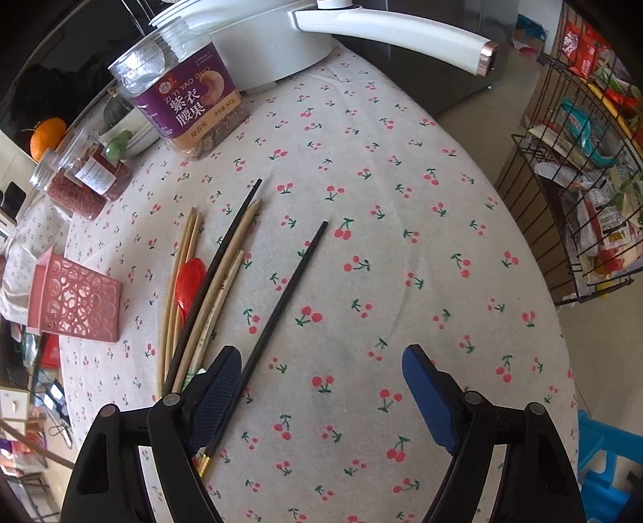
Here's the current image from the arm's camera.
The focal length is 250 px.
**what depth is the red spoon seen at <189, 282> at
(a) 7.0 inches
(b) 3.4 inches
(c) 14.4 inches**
a

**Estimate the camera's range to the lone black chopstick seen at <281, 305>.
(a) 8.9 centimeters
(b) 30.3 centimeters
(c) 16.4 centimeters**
c

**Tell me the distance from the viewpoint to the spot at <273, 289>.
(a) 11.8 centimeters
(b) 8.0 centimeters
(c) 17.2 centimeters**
c

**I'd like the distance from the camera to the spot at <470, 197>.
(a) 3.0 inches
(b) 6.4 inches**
b

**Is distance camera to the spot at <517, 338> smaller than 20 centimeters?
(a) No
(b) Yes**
b

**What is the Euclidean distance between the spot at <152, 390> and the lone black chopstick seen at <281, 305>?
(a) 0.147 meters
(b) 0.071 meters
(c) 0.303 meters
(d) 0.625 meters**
a

